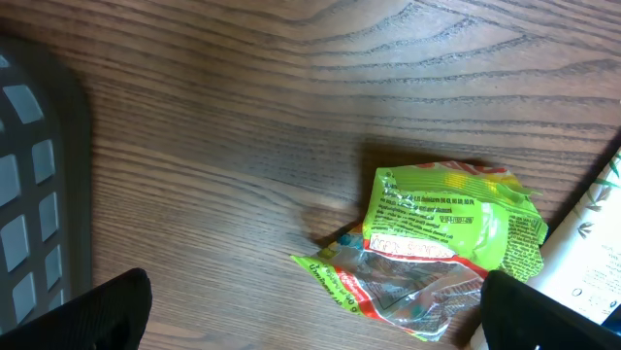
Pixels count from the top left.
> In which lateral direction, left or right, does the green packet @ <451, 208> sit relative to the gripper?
Right
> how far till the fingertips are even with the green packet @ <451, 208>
Roughly 6.6 cm
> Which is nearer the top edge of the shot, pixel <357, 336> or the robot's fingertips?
The robot's fingertips
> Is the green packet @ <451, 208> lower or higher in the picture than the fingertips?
Higher
